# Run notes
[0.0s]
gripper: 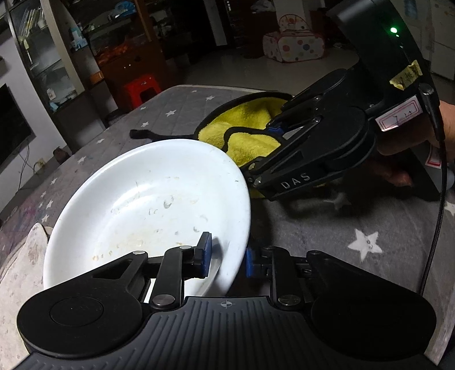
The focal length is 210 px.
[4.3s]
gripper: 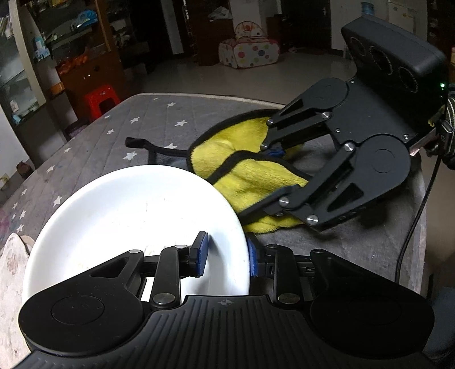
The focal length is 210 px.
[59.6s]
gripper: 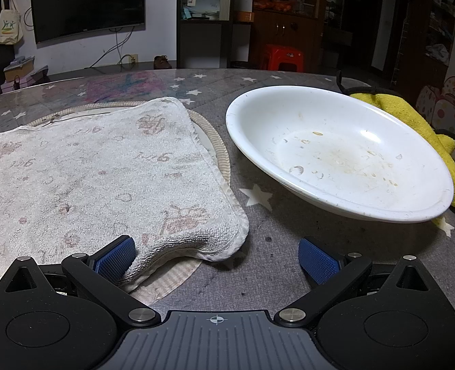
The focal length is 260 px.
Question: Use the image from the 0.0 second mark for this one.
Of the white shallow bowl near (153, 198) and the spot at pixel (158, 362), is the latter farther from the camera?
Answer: Nope

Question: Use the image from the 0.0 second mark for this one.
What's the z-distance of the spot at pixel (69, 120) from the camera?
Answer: 155.8 centimetres

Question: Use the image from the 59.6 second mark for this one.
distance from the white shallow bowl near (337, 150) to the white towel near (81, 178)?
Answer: 25.6 centimetres

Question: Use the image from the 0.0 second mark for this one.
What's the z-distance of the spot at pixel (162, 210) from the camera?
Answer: 20.0 centimetres

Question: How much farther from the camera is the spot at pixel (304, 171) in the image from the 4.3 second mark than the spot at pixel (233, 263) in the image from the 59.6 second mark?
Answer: 8.1 centimetres

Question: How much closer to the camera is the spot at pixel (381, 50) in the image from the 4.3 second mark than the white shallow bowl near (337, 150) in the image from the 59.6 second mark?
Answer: 18.3 centimetres

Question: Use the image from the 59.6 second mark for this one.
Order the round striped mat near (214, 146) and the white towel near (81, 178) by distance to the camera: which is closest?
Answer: The white towel

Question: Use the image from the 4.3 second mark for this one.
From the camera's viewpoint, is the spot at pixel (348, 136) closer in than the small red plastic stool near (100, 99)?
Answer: Yep

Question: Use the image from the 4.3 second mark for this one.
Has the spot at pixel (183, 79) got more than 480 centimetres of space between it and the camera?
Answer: Nope

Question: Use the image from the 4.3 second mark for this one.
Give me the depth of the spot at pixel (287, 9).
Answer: 296.4 centimetres

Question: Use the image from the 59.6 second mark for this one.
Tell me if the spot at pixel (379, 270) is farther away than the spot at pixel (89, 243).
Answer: Nope

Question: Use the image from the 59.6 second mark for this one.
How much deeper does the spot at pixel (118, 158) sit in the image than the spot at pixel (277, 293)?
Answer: 9.5 centimetres

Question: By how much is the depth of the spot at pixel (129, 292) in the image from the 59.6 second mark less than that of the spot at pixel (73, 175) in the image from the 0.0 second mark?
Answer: 22.9 centimetres

